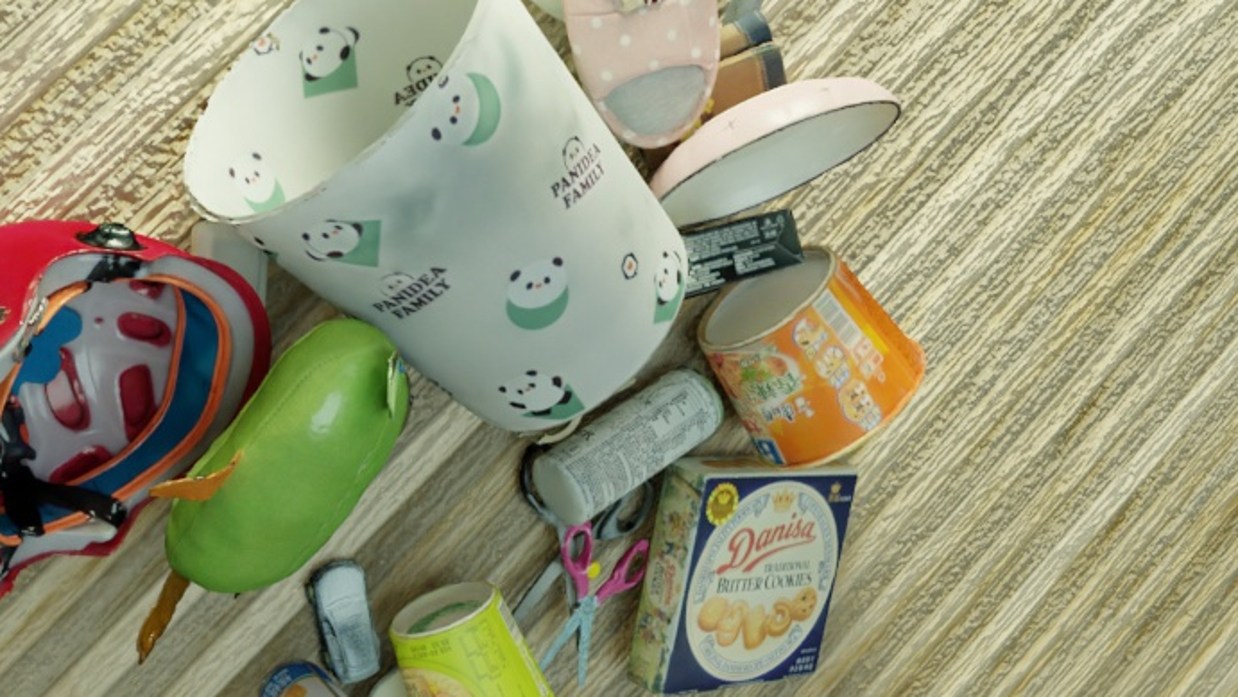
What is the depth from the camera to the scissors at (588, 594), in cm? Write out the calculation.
Edge pixels: (571, 526), (545, 667)
Physical span across the line of sight ≈ 10.7 cm
Span in pixels = sqrt((571 - 545)^2 + (667 - 526)^2) = 143 px
Focal length ≈ 1640 px
Depth = focal length * physical span / span in pixels = 1640 * 10.7 / 143 = 122.7 cm
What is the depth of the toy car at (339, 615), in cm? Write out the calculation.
Edge pixels: (330, 561), (358, 684)
Physical span across the line of sight ≈ 8.9 cm
Span in pixels = sqrt((358 - 330)^2 + (684 - 561)^2) = 126 px
Depth = focal length * physical span / span in pixels = 1640 * 8.9 / 126 = 115.8 cm
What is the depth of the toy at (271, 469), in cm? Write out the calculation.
Edge pixels: (405, 364), (136, 648)
Physical span across the line of sight ≈ 23.4 cm
Span in pixels = sqrt((405 - 136)^2 + (648 - 364)^2) = 391 px
Depth = focal length * physical span / span in pixels = 1640 * 23.4 / 391 = 98.1 cm
